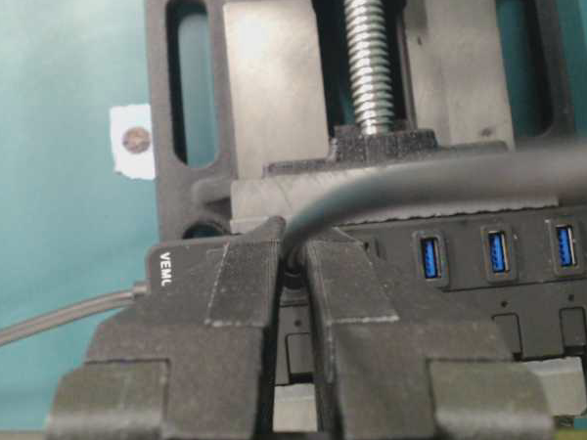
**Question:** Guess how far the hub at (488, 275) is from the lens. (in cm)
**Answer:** 19.0

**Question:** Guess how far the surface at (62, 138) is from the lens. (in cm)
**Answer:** 24.9

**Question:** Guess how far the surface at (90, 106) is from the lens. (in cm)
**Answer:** 25.1

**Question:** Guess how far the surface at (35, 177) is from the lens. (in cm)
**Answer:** 24.7

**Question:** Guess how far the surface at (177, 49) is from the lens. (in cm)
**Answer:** 25.5

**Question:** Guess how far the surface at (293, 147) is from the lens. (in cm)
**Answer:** 22.1

